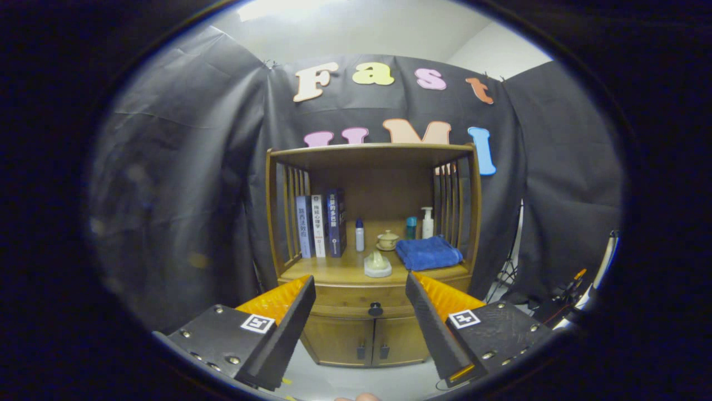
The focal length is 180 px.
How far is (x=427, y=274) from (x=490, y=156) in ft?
2.69

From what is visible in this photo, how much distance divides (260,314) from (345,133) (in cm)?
85.5

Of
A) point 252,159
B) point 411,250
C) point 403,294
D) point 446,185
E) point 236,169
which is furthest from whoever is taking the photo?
point 252,159

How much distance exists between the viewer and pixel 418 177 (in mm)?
752

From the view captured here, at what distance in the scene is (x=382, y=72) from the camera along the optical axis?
750mm

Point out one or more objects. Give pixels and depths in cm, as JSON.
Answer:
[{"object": "countertop", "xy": [328, 270], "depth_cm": 51.0}, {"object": "small white bottle", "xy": [360, 234], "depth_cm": 68.2}, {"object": "dark round knob", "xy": [375, 308], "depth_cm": 40.3}, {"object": "saucer", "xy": [386, 249], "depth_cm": 65.8}, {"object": "white pump bottle", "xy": [427, 222], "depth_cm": 67.2}, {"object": "folded blue towel", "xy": [428, 252], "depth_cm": 49.4}]

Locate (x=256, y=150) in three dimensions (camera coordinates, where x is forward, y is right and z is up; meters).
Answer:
(0.764, -0.511, 0.327)

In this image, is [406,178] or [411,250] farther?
[406,178]

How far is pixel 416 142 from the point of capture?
2.556 feet

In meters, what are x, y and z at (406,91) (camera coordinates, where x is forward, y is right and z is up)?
(0.758, 0.252, 0.712)

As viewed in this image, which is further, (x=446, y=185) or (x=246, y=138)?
(x=246, y=138)

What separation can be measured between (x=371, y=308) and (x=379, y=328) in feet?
0.37

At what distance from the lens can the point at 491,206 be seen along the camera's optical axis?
0.79 meters

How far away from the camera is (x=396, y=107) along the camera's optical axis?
2.529 ft

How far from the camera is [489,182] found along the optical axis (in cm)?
78.2

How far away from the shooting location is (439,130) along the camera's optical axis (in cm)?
76.9

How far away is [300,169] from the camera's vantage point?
2.162 feet

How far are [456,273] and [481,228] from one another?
1.789ft
